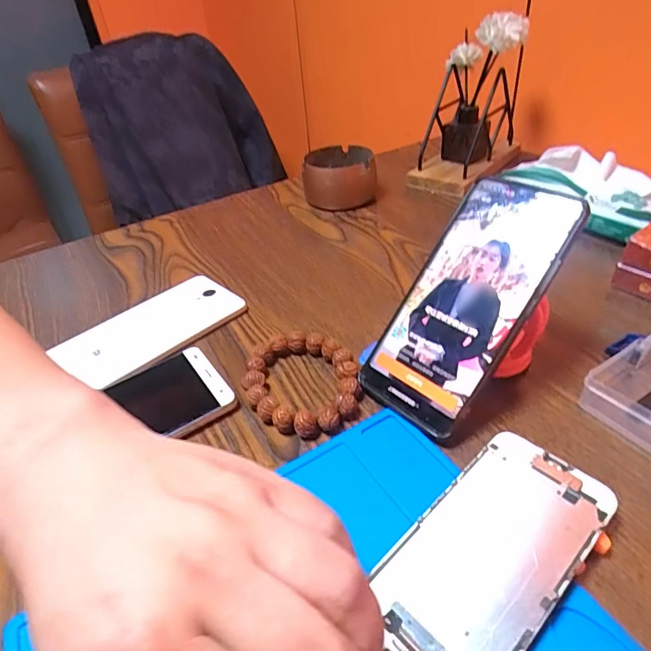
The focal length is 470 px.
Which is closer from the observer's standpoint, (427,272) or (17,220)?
(427,272)

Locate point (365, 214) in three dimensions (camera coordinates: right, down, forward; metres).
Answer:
(0.045, -0.127, 0.540)

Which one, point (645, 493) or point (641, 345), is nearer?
point (645, 493)

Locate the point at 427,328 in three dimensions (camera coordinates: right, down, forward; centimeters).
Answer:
(6.6, 0.2, 30.4)

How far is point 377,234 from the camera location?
49.9cm

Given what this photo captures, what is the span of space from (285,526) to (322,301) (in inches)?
10.24

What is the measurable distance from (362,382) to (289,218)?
29.4 cm

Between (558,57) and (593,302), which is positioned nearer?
(593,302)

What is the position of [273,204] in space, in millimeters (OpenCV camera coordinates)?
(-66, -154, 598)

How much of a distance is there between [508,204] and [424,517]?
0.642 ft

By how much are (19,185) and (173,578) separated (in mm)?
1435

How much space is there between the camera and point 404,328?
0.31m

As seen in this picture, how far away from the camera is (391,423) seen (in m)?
0.30

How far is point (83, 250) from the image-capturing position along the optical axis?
526mm

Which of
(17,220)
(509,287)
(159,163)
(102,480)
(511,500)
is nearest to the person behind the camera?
(102,480)

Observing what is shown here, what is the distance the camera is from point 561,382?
1.031 ft

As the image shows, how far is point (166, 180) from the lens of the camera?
1.03 m

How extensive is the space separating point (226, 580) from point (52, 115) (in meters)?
1.12

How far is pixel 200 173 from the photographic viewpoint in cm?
102.1

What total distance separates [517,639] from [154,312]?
1.122ft

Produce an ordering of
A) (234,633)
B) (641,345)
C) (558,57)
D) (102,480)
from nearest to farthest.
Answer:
(234,633), (102,480), (641,345), (558,57)

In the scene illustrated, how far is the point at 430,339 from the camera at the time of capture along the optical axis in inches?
11.78

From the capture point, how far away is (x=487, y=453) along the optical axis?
258mm
